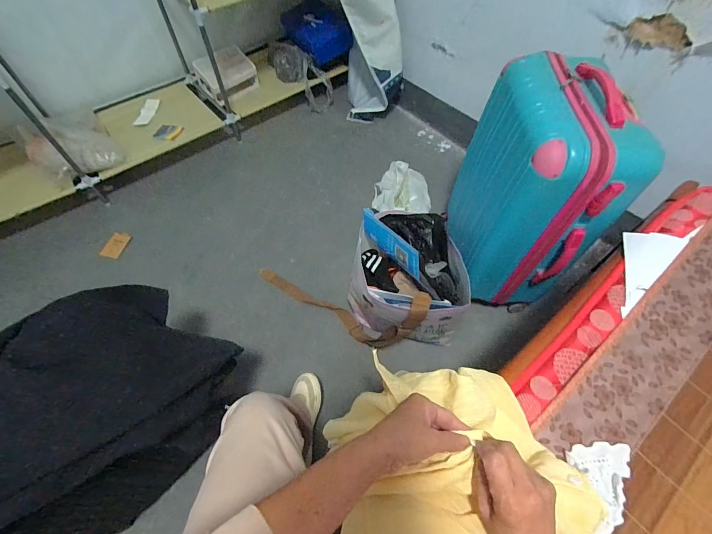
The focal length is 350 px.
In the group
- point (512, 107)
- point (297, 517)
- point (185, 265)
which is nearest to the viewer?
point (297, 517)

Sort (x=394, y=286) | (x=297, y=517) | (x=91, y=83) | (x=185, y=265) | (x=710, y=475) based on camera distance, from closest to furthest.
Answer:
(x=297, y=517) → (x=710, y=475) → (x=394, y=286) → (x=185, y=265) → (x=91, y=83)

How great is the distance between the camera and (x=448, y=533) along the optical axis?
1.180 feet

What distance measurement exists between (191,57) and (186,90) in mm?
142

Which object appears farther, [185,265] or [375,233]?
[185,265]

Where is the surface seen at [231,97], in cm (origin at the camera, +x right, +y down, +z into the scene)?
(-55.5, -75.7, 154.1)

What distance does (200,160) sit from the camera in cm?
149.9

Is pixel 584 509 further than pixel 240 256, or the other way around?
pixel 240 256

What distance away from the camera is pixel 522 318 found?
1098 millimetres

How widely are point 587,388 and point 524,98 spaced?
0.585 m

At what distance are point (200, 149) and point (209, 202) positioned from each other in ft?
1.018

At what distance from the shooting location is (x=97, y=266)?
1240 mm

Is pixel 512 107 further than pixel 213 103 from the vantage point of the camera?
No

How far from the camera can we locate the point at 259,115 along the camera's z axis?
1.580 m

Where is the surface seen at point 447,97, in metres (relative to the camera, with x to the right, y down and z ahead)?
(0.382, -0.710, 1.449)

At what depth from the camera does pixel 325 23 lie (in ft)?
5.078

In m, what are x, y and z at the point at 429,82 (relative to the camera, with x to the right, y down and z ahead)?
(0.313, -0.782, 1.463)

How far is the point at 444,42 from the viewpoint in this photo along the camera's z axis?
4.345 ft

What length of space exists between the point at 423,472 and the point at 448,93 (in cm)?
145.0

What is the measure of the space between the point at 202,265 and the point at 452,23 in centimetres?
125.9

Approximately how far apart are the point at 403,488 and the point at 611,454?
333mm

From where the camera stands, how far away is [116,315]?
0.656 meters

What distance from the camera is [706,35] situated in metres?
0.797
